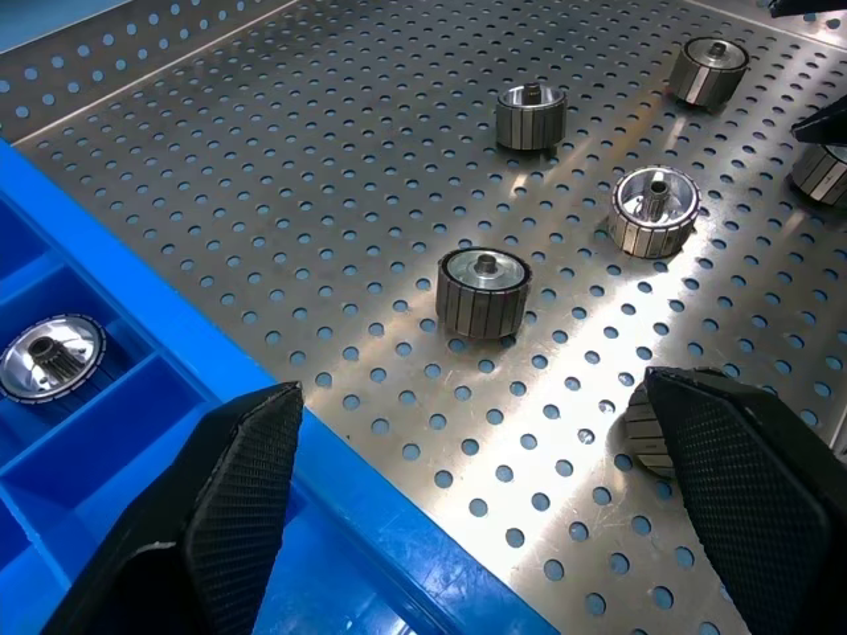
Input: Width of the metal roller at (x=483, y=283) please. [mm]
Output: The metal roller at (x=483, y=283) measures 37 mm across.
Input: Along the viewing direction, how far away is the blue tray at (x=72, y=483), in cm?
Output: The distance from the camera to the blue tray at (x=72, y=483) is 17.1 cm.
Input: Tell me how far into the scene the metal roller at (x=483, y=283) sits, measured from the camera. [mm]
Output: The camera sees the metal roller at (x=483, y=283) at a depth of 212 mm.
